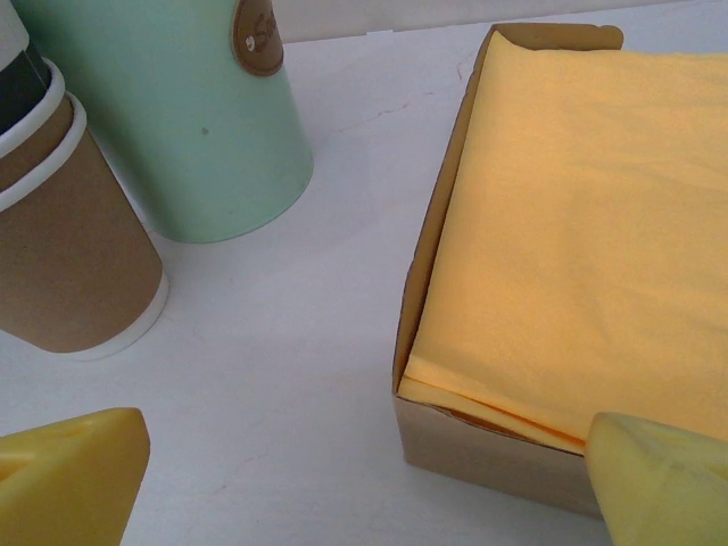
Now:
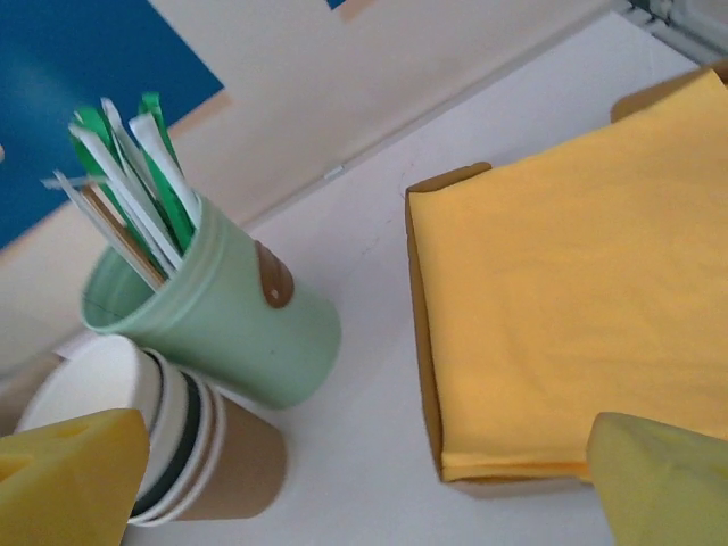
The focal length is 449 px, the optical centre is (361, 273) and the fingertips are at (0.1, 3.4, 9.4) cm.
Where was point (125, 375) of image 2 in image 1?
out of view
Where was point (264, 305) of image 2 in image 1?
[228, 48]
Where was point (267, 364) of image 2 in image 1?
[188, 149]
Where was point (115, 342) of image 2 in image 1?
out of view
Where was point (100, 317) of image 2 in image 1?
out of view
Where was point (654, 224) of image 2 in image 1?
out of view
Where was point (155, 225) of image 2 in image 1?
out of view
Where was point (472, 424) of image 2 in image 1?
[472, 337]
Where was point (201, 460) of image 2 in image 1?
out of view
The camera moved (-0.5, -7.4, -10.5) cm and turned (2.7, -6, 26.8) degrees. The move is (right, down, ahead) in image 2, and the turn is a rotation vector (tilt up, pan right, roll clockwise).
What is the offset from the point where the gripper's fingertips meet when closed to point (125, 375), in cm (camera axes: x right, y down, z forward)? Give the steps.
Same point in image 1: out of view, so can't triangulate
Estimated depth ≈ 22.6 cm
Right of the camera = (x - centre x) * depth / focal length = (125 - 361) * 22.6 / 449 = -11.9 cm
Down from the camera = (y - centre y) * depth / focal length = (375 - 273) * 22.6 / 449 = 5.1 cm
From the fingertips = (right, down, depth) - fingertips = (-11.9, 5.1, 22.6) - (0.1, 3.4, 9.4) = (-12.0, 1.7, 13.2) cm
Would closing now pinch that exact spot? no
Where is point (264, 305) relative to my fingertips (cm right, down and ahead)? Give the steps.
Same point in image 1: (228, 48)
Lens distortion: small
Corrected for the turn = (228, 48) rotated by (-2.7, 6, -26.8) degrees = (201, 149)
Disparity in y = 149 - 305 = -156 px
Pixels from centre = 149 - 273 = -124 px
Depth = (focal length * move down - pixels from centre * move ahead) / disparity = (449 * (-7.4) - (-124) * (-10.5)) / (-156) = (-3322.6 - 1302) / (-156) = -4624.6 / (-156) = 29.6 cm
Right of the camera = (x - centre x) * depth / focal length = (264 - 361) * 29.6 / 449 = -6.4 cm
Down from the camera = (y - centre y) * depth / focal length = (305 - 273) * 29.6 / 449 = 2.1 cm
From the fingertips = (right, down, depth) - fingertips = (-6.4, 2.1, 29.6) - (0.1, 3.4, 9.4) = (-6.5, -1.3, 20.2) cm
Would closing now pinch that exact spot? no
